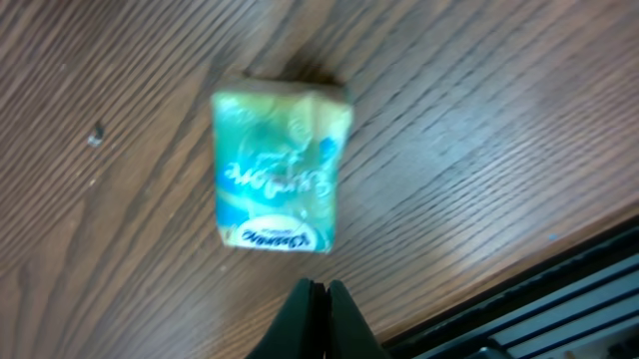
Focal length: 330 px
To reach the packet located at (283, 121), how far do I go left or right, up or down, forward or back in centimetres? A rough figure will do.
Answer: left by 1 cm, up by 4 cm, forward by 4 cm
